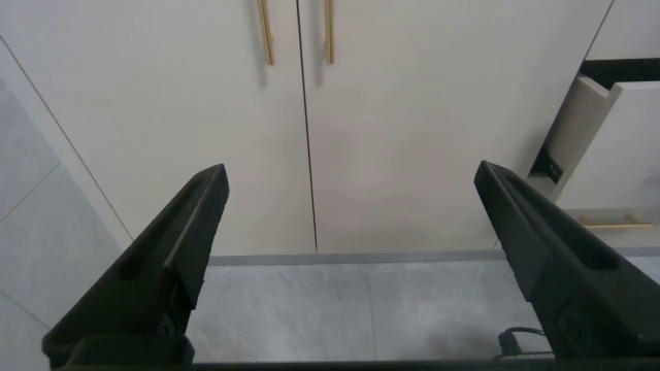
Out of point <417, 348> and point <90, 51>, which one is the farther away?
Point <417, 348>
Who's farther from the camera here, point <151, 162> or point <492, 291>?
Point <492, 291>
Distance of point <53, 267> from the lens?
51.8 cm
99 cm — is point <591, 177> closer than that to the camera? Reply YES or NO.
YES
Report the depth value at point <258, 71>.
45.1 cm
dist point <258, 71> to point <53, 267>?
45.1 cm
